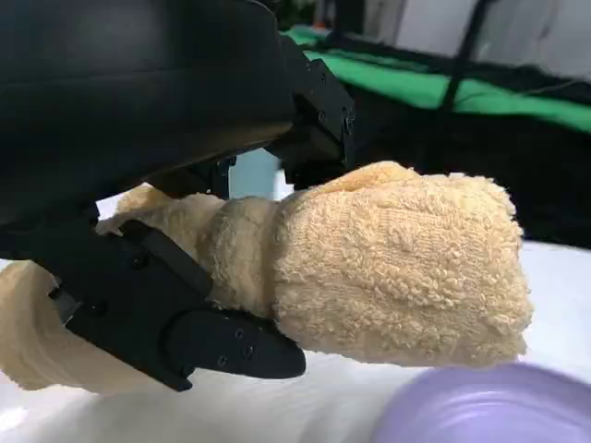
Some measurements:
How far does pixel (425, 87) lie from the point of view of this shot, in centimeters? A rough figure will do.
60
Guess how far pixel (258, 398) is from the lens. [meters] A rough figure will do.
0.21
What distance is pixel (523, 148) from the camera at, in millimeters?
672
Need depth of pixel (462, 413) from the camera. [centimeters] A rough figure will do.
20
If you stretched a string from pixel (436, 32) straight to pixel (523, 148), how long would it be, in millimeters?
724
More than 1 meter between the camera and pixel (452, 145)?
no
